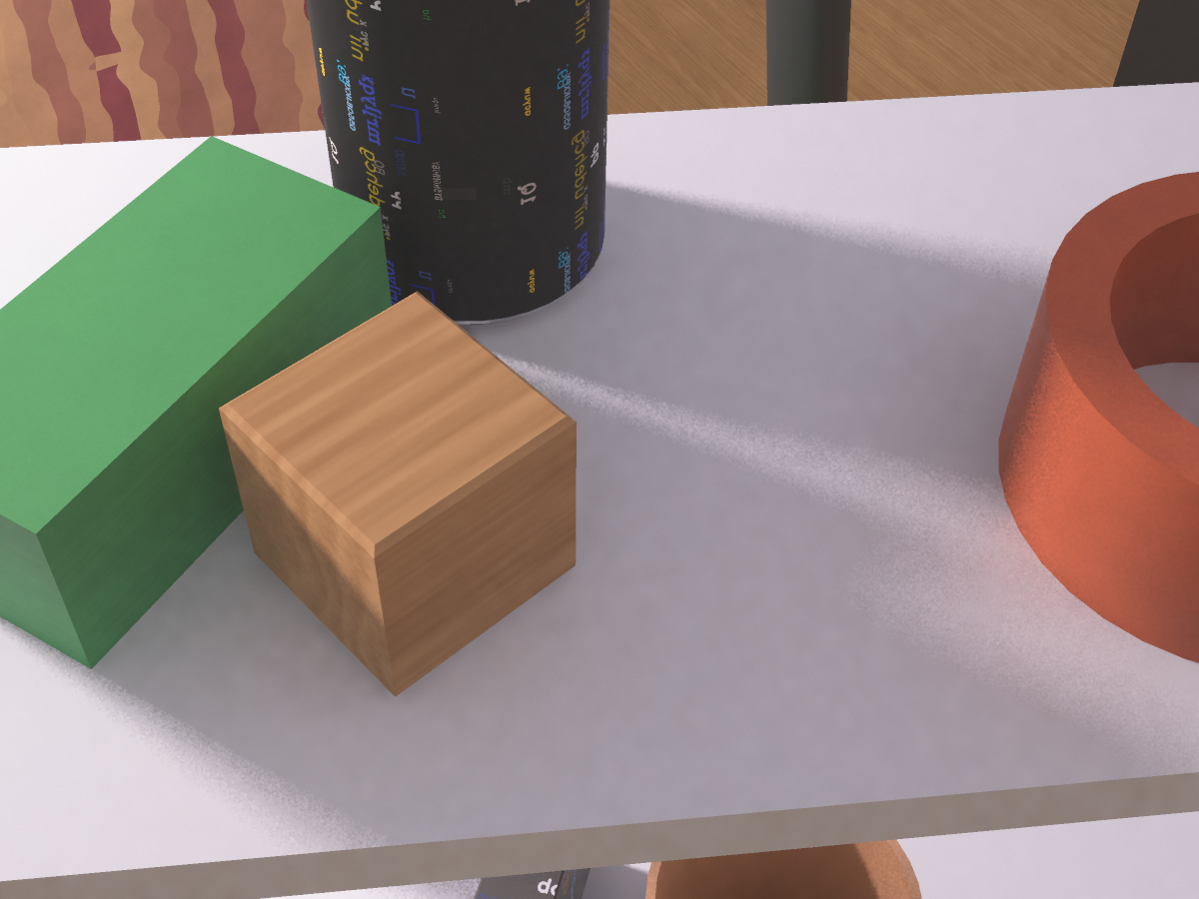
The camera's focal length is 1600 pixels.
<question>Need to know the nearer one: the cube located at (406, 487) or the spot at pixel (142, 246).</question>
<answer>The cube located at (406, 487) is closer to the camera.</answer>
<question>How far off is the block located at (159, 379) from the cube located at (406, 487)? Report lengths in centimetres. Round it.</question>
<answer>Approximately 6 centimeters.</answer>
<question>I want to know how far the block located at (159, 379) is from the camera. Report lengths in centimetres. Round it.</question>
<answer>It's 31 centimeters away.</answer>
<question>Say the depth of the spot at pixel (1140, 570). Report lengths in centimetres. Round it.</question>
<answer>Depth: 32 centimeters.</answer>
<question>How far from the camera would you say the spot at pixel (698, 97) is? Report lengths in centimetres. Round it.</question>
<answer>285 centimeters from the camera.</answer>
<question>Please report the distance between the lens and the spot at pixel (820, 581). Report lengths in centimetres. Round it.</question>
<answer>34 centimeters, roughly.</answer>
